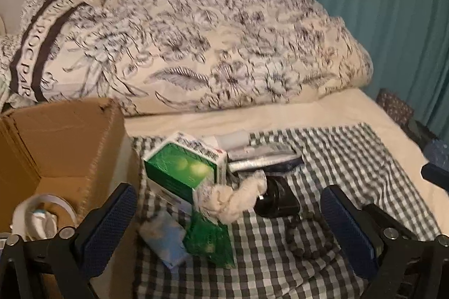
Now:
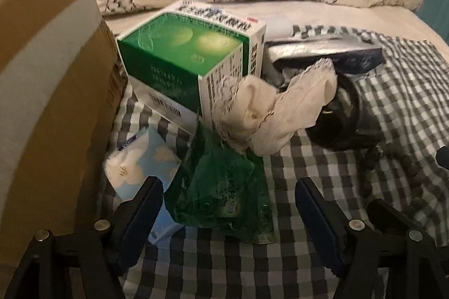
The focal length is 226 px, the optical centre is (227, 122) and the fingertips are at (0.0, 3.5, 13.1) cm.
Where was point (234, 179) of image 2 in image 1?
[211, 234]
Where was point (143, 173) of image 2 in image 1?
[163, 234]
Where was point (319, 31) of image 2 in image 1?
[268, 137]
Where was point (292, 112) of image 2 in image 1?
[239, 202]
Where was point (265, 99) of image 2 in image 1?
[226, 195]
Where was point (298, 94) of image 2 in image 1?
[242, 193]
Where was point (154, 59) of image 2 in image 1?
[168, 176]
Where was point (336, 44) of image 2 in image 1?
[269, 158]
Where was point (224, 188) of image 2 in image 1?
[206, 239]
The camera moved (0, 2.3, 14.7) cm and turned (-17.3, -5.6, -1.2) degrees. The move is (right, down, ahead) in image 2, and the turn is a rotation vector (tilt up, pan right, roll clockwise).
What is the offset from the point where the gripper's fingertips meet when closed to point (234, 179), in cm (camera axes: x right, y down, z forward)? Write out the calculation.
Match in image 1: (211, 234)
Lens distortion: too large to triangulate
Depth ≈ 12.5 cm
Right of the camera = (x - centre x) * depth / focal length = (234 - 227) * 12.5 / 226 = 0.4 cm
Down from the camera = (y - centre y) * depth / focal length = (179 - 122) * 12.5 / 226 = 3.2 cm
Offset = (right, down, depth) - fingertips = (0.4, 3.2, 12.5) - (0.0, 3.5, 13.1) = (0.4, -0.3, -0.6) cm
Between the fingers? yes
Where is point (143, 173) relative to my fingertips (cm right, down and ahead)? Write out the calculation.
Match in image 1: (163, 234)
Lens distortion: too large to triangulate
Depth ≈ 14.3 cm
Right of the camera ≈ -5.8 cm
Down from the camera ≈ 3.5 cm
Offset = (right, down, depth) - fingertips = (-5.8, 3.5, 14.3) - (0.0, 3.5, 13.1) = (-5.8, 0.0, 1.2) cm
Between the fingers? no
